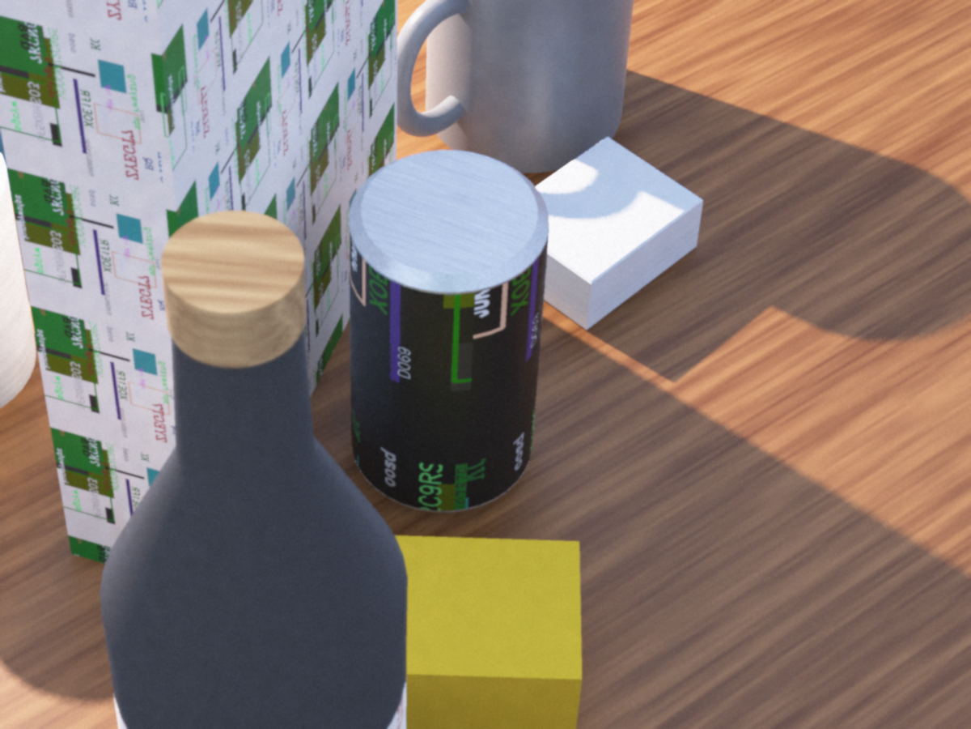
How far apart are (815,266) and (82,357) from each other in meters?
0.323

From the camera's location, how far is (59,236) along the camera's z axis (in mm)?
675

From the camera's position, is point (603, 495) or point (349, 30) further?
point (603, 495)

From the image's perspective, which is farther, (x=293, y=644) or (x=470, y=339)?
(x=470, y=339)

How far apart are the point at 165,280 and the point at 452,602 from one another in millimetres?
291

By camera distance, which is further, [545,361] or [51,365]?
[545,361]

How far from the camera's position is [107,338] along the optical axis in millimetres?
703

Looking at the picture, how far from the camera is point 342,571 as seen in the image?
536 millimetres

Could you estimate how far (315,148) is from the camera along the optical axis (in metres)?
0.772

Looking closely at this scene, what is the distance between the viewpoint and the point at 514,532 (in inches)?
31.98

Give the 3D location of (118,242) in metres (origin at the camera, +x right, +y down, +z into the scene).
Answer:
(-0.108, -0.036, 0.668)

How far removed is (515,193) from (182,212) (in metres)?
0.137

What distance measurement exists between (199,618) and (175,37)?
17.0 centimetres

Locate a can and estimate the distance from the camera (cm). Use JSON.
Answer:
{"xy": [445, 327], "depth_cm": 73.9}

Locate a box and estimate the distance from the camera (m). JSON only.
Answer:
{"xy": [612, 230], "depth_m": 0.877}

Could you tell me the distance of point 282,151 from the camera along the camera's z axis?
2.415 feet

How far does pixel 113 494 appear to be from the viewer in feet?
2.504

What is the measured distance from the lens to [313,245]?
2.626ft

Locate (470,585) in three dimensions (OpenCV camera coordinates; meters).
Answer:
(-0.005, 0.072, 0.748)
